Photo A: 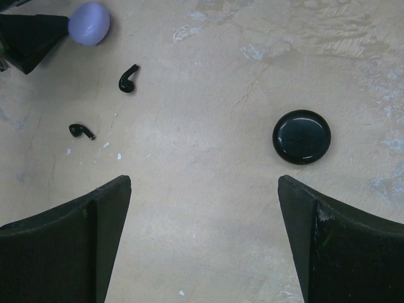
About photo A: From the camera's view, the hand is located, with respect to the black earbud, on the right.
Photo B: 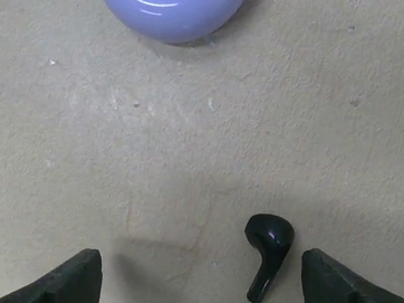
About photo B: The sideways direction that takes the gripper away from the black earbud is left.
